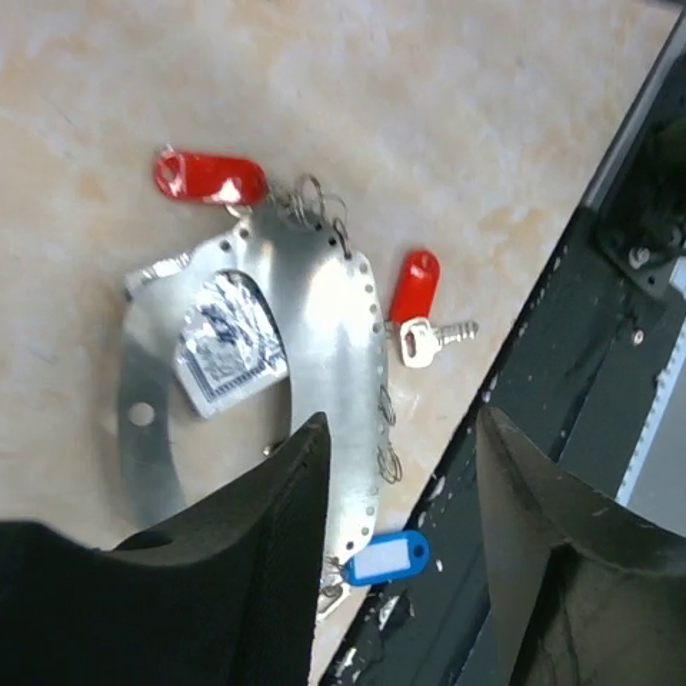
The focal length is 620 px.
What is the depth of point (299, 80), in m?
0.306
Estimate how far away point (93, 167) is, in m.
0.254
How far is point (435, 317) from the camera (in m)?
0.334
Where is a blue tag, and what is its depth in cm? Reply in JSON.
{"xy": [388, 558], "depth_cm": 30.2}
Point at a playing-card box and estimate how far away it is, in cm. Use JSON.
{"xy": [227, 343], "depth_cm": 25.7}
